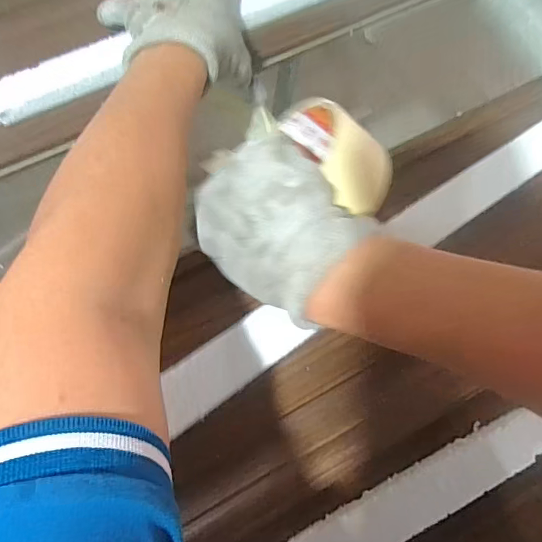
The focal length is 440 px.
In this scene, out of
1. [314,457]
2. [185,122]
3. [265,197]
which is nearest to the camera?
[265,197]

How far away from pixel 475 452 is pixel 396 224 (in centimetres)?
15.8

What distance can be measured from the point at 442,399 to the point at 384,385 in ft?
0.130

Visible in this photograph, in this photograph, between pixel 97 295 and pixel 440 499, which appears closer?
pixel 97 295

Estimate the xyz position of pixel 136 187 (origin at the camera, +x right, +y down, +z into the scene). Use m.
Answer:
(-0.061, -0.038, 0.195)

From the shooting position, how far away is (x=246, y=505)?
0.885ft

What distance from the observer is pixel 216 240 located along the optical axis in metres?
0.248

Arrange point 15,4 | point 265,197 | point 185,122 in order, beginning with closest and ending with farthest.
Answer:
point 265,197 < point 185,122 < point 15,4

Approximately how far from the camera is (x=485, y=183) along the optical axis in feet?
1.131

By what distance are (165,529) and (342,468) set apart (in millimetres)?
164

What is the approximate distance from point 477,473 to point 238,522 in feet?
0.486

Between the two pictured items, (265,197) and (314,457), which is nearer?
(265,197)

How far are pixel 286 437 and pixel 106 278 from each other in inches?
6.89

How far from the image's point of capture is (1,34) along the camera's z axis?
408mm

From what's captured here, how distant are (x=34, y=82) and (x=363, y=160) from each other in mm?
272

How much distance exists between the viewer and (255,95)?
0.395 meters

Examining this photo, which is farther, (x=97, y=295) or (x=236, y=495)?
(x=236, y=495)

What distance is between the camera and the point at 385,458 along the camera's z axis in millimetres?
290

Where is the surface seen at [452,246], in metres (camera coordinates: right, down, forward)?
(0.140, -0.019, 0.353)

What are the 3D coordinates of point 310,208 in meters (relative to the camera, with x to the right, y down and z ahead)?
(0.020, -0.032, 0.228)

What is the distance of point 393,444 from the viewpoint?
0.293 m

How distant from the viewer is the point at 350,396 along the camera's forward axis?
0.301 meters

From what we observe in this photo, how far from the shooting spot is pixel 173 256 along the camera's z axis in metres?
0.226
